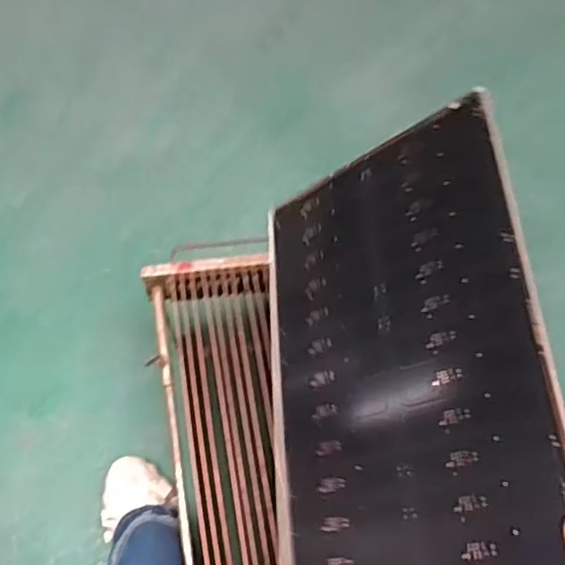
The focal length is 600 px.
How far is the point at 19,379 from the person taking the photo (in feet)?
3.241

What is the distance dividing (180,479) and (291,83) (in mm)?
865

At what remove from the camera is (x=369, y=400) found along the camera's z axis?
0.518 meters

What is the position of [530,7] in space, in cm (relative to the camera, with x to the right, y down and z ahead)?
(57.1, -62.0, 160.1)

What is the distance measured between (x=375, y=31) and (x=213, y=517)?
1058mm

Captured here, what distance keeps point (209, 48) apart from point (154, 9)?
183 millimetres

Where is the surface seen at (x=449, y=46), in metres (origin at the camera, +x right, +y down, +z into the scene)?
(0.327, -0.456, 1.345)

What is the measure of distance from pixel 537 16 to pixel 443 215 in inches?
49.59

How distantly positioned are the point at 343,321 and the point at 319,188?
0.542ft

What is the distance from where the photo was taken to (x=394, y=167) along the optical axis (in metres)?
0.612

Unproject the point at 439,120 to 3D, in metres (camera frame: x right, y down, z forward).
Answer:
(0.140, -0.141, 0.600)

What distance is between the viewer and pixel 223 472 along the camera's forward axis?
706 mm

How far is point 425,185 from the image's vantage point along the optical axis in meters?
0.580

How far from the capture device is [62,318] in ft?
3.431

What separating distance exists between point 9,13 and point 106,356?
0.840 m

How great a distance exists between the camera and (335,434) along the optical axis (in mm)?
525

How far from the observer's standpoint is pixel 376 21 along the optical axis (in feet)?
4.473

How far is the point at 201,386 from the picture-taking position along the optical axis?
75.4 cm
